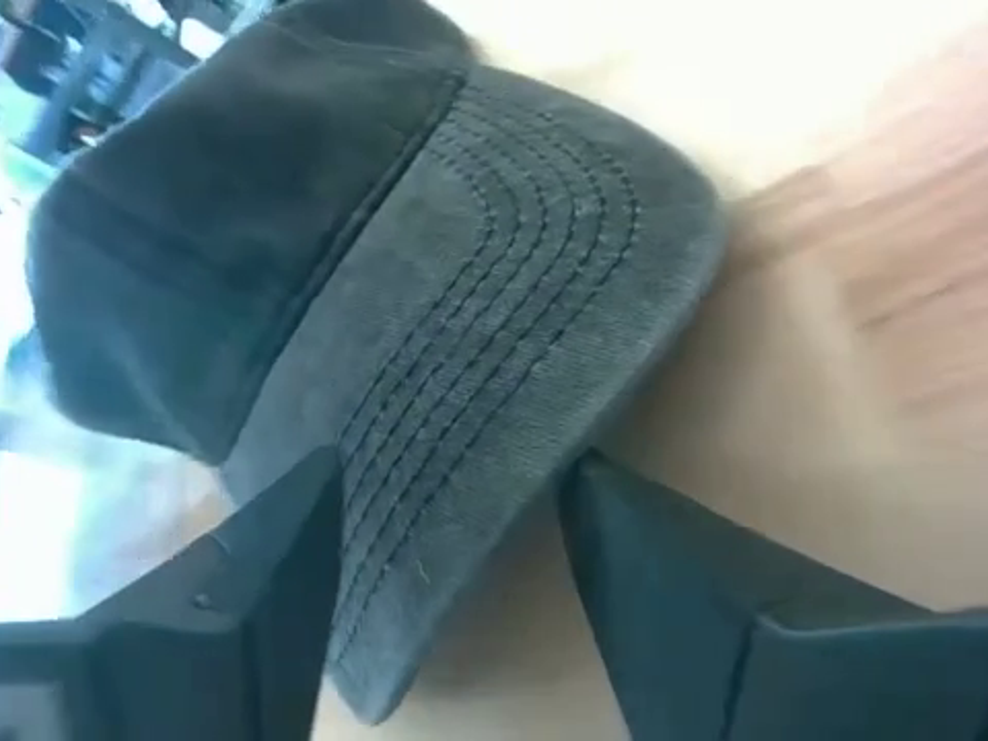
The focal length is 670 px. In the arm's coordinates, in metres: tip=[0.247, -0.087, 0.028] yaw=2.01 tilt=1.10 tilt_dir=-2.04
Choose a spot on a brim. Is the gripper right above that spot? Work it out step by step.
Brim: at (464, 513)
Spot straight below the gripper: (506, 495)
Offset right in the image: about -0.008 m
Offset up in the image: about -0.003 m
Image right, in the arm's axes = (cos(yaw), sin(yaw)) = (cos(2.01), sin(2.01)) = (-0.425, 0.905)
Image up, in the arm's axes = (-sin(yaw), cos(yaw)) = (-0.905, -0.425)
Move = offset right * image right + offset up * image up = -0.008 * (-0.425, 0.905) + (-0.003) * (-0.905, -0.425) = (0.006, -0.006) m
New position = tip + move = (0.247, -0.087) + (0.006, -0.006) = (0.253, -0.093) m
Distance to move = sqrt(0.006^2 + (-0.006)^2) = 0.008 m
Lined up (within 0.02 m)? 0.008 < 0.02, so yes
